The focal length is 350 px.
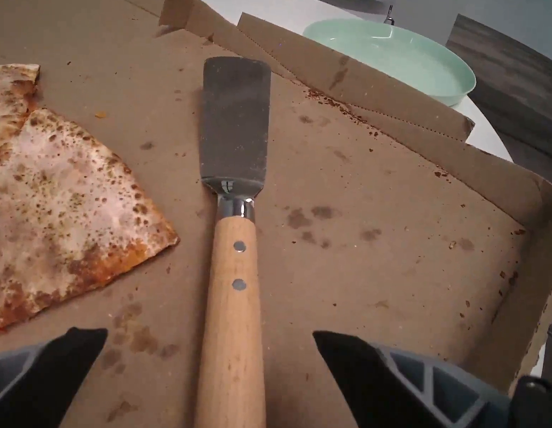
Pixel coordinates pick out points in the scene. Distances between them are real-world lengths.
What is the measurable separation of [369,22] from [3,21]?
1.587 ft

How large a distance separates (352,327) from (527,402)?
11.4 centimetres

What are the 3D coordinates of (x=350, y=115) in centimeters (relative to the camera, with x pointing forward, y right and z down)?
(30.5, 6.4, -8.4)

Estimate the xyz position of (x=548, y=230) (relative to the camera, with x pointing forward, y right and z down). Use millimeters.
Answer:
(225, 182, 8)

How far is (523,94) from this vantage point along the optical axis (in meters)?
2.403

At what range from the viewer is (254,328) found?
139 millimetres

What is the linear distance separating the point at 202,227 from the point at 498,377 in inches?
6.23

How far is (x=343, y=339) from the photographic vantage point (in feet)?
0.341

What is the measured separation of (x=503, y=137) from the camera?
6.347ft

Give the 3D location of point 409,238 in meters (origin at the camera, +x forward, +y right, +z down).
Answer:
(0.219, 0.082, 0.014)

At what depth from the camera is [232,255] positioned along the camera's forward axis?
0.540 ft

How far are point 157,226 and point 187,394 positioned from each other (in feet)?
0.280

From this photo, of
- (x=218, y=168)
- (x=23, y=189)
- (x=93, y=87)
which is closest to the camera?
(x=23, y=189)

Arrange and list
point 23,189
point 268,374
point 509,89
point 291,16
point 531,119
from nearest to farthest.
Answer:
point 268,374 < point 23,189 < point 291,16 < point 531,119 < point 509,89

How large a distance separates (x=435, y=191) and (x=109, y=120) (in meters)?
0.249

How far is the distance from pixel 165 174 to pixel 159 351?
0.122m

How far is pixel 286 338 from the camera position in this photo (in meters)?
0.160

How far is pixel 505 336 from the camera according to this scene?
0.161m

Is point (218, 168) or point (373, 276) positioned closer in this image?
point (373, 276)

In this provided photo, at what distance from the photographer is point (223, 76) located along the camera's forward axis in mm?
276

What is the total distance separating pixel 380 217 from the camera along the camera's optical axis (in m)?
0.227

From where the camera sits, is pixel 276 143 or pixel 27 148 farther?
pixel 276 143

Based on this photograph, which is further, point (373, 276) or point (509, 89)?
point (509, 89)
